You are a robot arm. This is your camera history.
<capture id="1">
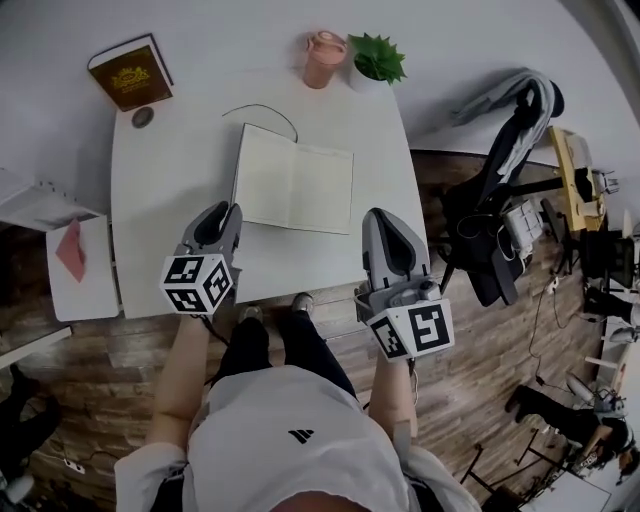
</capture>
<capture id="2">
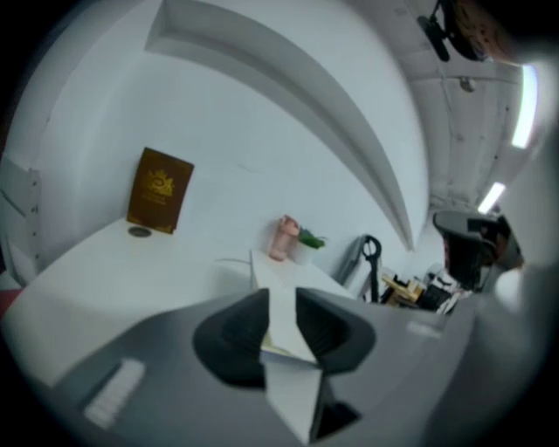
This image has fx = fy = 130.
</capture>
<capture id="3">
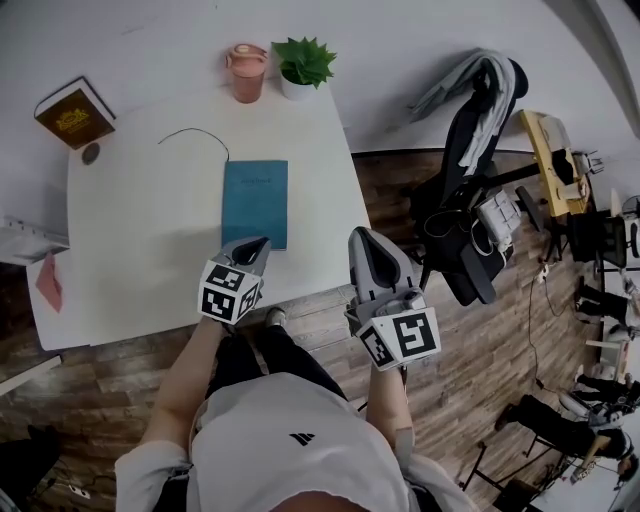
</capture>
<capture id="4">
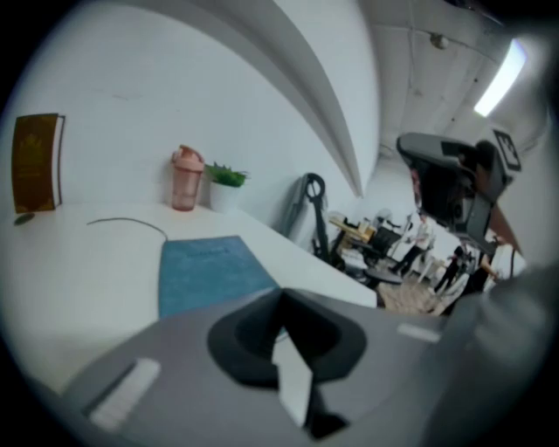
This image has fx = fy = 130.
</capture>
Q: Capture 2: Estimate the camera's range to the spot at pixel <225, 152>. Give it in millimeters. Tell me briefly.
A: 381 mm from the camera.
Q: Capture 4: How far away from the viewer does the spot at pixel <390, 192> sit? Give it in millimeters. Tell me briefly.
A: Roughly 3511 mm from the viewpoint.
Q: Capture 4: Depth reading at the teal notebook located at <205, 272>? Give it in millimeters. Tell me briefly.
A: The camera is 165 mm from the teal notebook located at <205, 272>.
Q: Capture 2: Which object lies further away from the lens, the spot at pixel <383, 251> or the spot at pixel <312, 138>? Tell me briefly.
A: The more distant is the spot at pixel <383, 251>.
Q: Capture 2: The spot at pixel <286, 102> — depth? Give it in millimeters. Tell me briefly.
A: Its depth is about 406 mm.
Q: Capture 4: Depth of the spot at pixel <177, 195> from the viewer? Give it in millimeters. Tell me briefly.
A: Roughly 314 mm from the viewpoint.
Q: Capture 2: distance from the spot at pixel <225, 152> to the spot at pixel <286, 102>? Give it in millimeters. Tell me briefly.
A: About 313 mm, straight-line.
